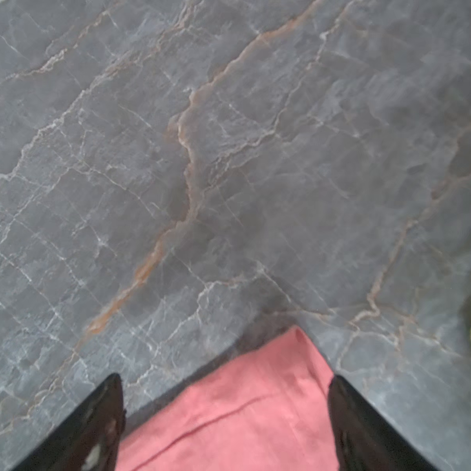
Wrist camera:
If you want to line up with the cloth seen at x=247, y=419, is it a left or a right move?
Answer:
Right.
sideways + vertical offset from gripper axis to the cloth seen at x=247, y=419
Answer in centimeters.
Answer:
Right 1.1 cm, down 3.8 cm.
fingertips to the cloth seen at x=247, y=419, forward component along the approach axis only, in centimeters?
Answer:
1.2 cm.
